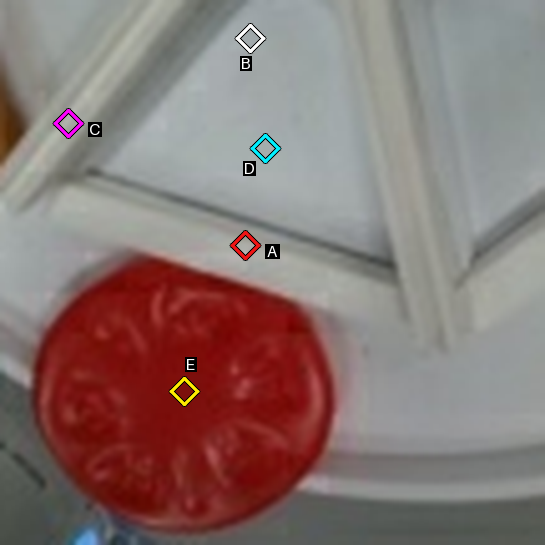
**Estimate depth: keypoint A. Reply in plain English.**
In this image, the depth of keypoint A is roughly 6.1 in.

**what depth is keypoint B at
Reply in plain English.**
Measured from the camera, keypoint B is 5.7 in away.

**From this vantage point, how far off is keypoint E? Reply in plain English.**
From where the picture was taken, keypoint E is about 6.6 in away.

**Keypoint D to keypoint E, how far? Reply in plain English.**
From keypoint D to keypoint E it is 2.2 in.

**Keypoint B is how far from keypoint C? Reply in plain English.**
The segment joining keypoint C and keypoint B has a length of 1.4 in.

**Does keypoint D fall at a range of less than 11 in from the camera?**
yes

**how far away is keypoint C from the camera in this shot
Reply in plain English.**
In this image, the depth of keypoint C is roughly 5.5 in.

